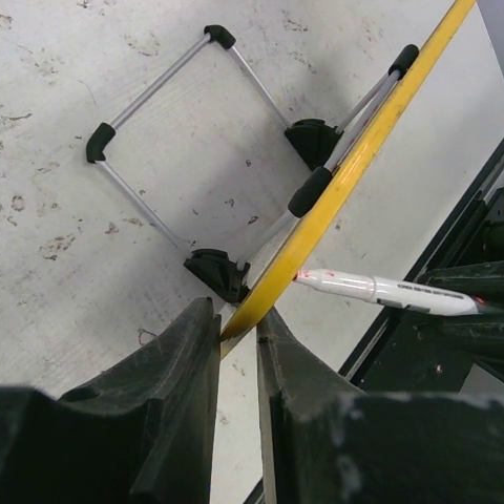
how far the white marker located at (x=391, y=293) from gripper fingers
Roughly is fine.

about 6 centimeters

